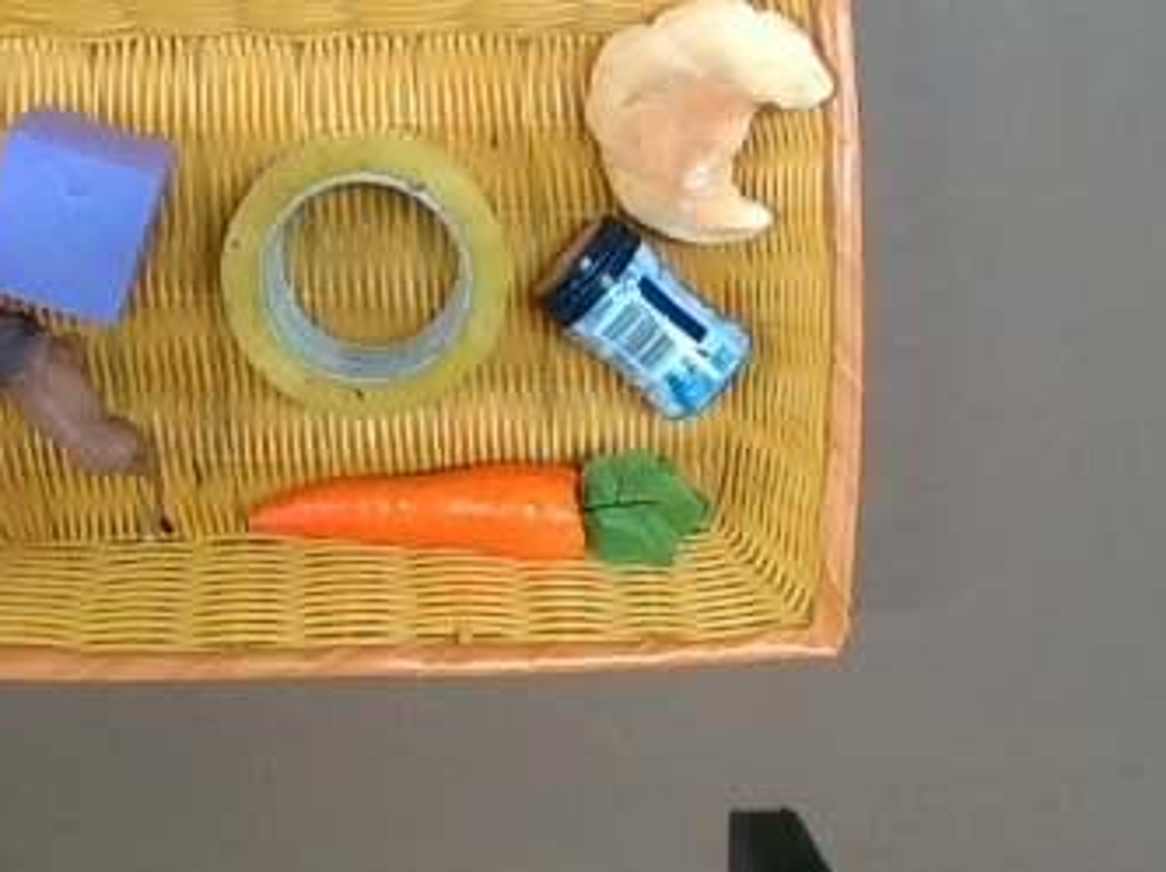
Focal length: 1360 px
- Which has the shorter real-world length, the tape or the purple cube at <71, 204>?
- the purple cube
- Determine whether the tape is down or up from the brown basket at <232, 47> in the image.
- down
- Going by the photo, to move the purple cube at <71, 204> to where the tape is, would you go right or left?
- right
- If the purple cube at <71, 204> had to go to where the brown basket at <232, 47> is, what would the move be in the camera's left/right, up/down and forward/back directions? Answer in m.
- right by 0.05 m / up by 0.07 m / forward by 0.04 m
